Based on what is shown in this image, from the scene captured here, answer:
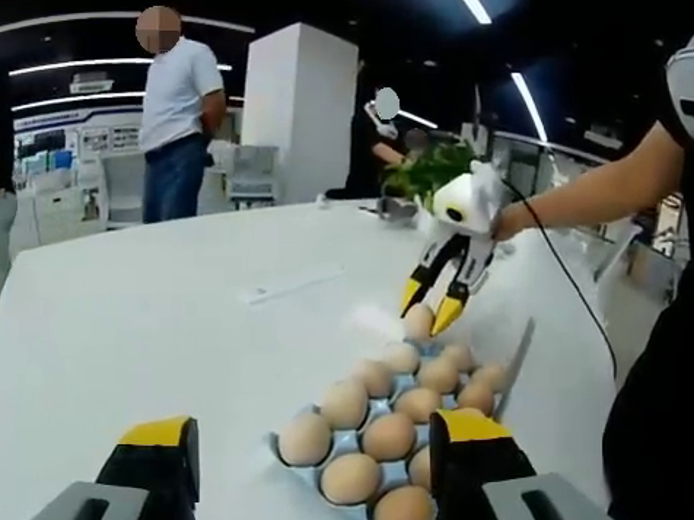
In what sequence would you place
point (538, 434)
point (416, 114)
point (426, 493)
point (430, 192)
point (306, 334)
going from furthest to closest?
point (416, 114)
point (430, 192)
point (306, 334)
point (538, 434)
point (426, 493)

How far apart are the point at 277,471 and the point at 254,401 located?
89mm

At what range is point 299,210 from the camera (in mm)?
1165

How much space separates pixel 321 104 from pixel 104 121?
4975mm

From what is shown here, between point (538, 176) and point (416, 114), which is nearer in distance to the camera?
point (416, 114)

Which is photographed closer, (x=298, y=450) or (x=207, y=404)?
(x=298, y=450)

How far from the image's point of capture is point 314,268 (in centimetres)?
64.1

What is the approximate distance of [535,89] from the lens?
3.448 m

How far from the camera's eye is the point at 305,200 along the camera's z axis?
3.540 meters

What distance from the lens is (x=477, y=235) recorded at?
0.349m

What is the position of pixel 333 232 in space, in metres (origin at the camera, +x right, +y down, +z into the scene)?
(-0.041, -0.083, 0.927)

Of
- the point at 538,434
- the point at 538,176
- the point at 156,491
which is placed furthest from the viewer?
the point at 538,176

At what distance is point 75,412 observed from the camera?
0.192 m

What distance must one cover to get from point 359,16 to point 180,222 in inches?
137.08

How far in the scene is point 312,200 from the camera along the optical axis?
3620mm

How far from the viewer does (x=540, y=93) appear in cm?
351.3

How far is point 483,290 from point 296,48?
336.4 cm

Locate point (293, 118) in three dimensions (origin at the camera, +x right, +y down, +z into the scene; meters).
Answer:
(-0.543, -1.552, 3.095)

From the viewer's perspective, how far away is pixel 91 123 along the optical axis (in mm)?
4285

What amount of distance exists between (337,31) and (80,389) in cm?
410.6

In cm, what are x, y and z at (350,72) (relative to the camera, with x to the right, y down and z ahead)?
(11.3, -237.2, 339.0)

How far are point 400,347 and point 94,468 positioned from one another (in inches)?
13.21

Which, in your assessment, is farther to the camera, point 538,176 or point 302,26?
point 538,176
